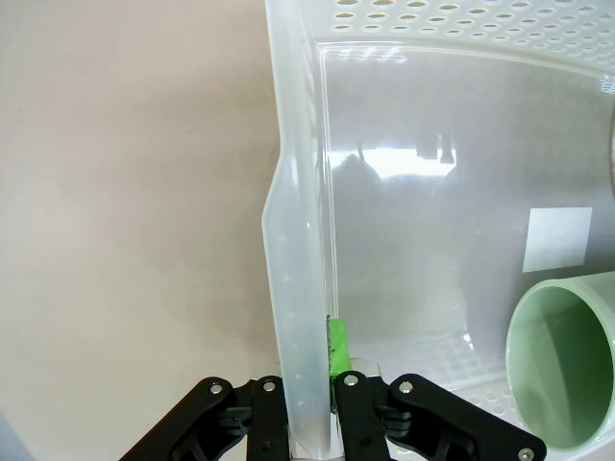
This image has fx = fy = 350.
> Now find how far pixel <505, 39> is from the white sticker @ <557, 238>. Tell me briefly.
Straight-line distance, the white sticker @ <557, 238> to pixel <505, 39>: 121 mm.
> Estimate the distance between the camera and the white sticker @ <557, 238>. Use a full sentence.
The distance between the lens and the white sticker @ <557, 238> is 172 mm.
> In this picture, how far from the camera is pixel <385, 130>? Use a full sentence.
Pixel <385, 130> is at a depth of 149 mm.
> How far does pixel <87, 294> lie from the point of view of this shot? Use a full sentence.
From the viewpoint of this photo, pixel <87, 294> is 165 mm away.
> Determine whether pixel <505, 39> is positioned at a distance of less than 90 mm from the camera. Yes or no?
no
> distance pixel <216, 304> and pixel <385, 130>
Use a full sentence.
distance from pixel <216, 304> to pixel <385, 130> is roughly 119 mm
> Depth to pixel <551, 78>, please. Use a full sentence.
In this image, the depth of pixel <551, 78> is roughly 144 mm.
